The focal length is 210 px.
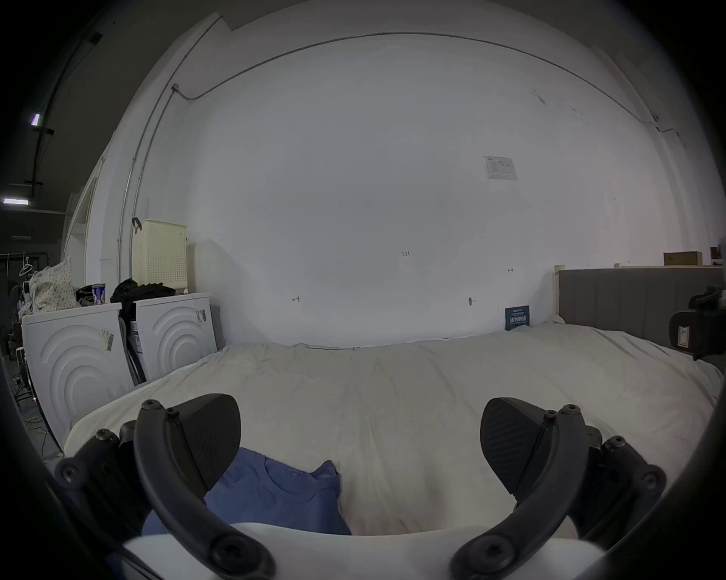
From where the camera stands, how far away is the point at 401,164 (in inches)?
43.31

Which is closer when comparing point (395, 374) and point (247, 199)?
point (395, 374)

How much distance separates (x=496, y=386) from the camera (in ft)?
1.63

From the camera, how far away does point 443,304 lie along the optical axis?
3.644ft

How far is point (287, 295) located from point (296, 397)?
2.500 feet

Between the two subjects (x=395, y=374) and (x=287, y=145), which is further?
(x=287, y=145)

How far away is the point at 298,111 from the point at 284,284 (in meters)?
1.26

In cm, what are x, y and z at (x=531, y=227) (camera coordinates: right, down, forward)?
(101.7, -38.4, 101.4)

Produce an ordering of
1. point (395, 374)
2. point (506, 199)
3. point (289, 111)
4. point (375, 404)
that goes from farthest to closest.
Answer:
point (289, 111) > point (506, 199) > point (395, 374) > point (375, 404)

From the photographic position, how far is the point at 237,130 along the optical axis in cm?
122.0

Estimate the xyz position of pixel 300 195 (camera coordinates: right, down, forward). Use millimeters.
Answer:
(-380, -581, 1185)

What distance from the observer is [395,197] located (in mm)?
1117

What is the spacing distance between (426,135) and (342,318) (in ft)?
4.01

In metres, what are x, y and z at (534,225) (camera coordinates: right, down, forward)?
(1.044, -0.401, 1.010)

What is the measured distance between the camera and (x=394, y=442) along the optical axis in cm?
35.9

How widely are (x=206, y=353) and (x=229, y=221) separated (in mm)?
891

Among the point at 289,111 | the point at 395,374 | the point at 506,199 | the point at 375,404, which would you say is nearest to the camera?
the point at 375,404

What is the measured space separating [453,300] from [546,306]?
0.66 meters

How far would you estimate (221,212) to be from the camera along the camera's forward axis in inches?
49.88

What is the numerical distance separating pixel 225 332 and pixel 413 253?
1347 mm

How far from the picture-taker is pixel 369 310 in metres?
1.16

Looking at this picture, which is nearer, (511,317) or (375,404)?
(375,404)

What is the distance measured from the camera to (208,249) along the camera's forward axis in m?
1.30
